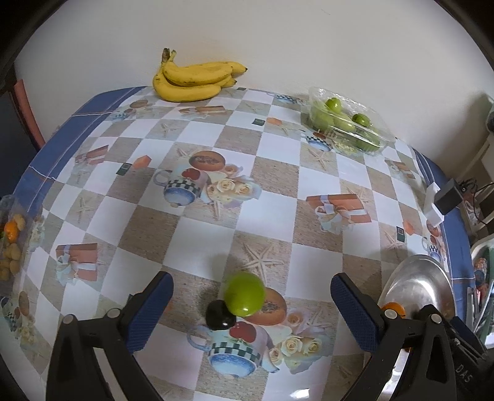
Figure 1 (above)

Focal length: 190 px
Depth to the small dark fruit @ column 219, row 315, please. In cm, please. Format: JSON {"value_cm": 14.9}
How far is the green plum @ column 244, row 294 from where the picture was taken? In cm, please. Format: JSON {"value_cm": 14.0}
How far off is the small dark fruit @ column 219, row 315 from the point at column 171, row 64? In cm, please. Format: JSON {"value_cm": 49.1}
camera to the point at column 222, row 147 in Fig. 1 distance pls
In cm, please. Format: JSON {"value_cm": 27.9}
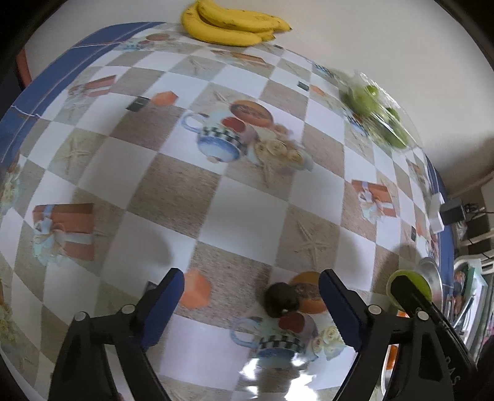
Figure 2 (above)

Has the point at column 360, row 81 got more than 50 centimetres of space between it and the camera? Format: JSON {"value": false}
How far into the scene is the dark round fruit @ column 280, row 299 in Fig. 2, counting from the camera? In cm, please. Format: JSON {"value_cm": 13.5}
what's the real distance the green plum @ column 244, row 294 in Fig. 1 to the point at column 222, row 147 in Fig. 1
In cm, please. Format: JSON {"value_cm": 22.3}
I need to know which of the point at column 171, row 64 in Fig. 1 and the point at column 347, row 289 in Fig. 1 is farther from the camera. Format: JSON {"value": "point at column 171, row 64 in Fig. 1"}
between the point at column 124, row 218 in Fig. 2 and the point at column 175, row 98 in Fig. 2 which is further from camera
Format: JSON {"value": "point at column 175, row 98 in Fig. 2"}
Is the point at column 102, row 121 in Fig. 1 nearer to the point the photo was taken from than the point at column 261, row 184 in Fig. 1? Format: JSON {"value": false}
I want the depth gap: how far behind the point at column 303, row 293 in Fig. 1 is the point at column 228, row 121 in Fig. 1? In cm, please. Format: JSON {"value_cm": 12.7}
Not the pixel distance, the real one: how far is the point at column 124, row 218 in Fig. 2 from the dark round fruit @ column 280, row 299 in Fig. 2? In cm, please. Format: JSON {"value_cm": 14.2}
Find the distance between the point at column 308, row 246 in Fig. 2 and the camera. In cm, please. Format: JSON {"value_cm": 17.4}
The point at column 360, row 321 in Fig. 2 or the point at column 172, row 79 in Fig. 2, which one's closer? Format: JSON {"value": "point at column 360, row 321 in Fig. 2"}
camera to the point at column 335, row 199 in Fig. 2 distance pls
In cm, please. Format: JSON {"value_cm": 19.9}
